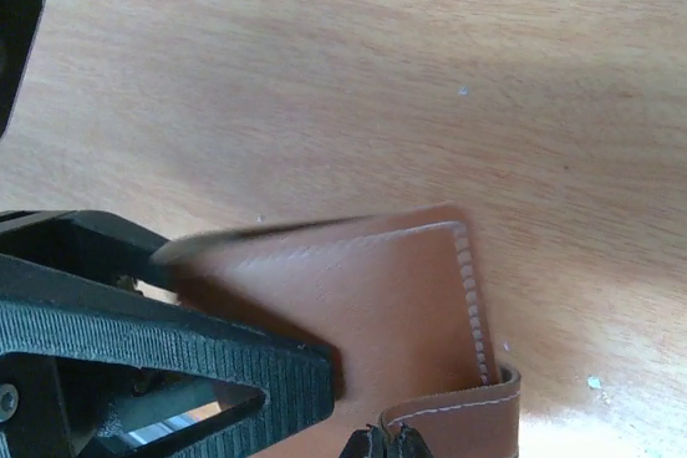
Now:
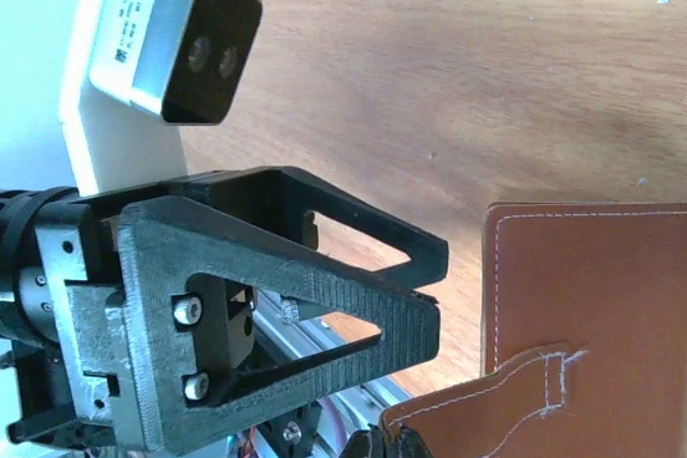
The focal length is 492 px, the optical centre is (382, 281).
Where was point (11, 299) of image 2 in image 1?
out of view
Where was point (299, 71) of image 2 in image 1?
[99, 116]
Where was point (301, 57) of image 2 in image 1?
[100, 101]
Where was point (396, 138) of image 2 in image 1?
[220, 198]
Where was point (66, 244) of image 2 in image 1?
out of view
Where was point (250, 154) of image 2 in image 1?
[44, 206]
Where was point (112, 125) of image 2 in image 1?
out of view
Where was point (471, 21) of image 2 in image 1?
[289, 87]
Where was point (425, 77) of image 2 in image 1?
[246, 138]
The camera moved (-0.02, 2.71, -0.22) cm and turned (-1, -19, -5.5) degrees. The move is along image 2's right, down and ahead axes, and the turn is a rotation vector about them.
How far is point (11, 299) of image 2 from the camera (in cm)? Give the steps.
Same point in image 1: out of view, so can't triangulate
Depth ≈ 15.4 cm
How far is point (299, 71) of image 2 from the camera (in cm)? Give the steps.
Same point in image 1: (99, 116)
Lens distortion: small
Corrected for the turn = (99, 116) rotated by (1, 19, 5.5) degrees = (301, 109)
Parallax in y = 109 - 71 = 38 px
Pixels from centre = 109 - 281 = -172 px
Depth = (focal length · move down - pixels from centre · move ahead) / parallax = (492 · 2.71 - (-172) · (-0.22)) / 38 = (1333.32 - 37.84) / 38 = 1295.48 / 38 = 34.1 cm
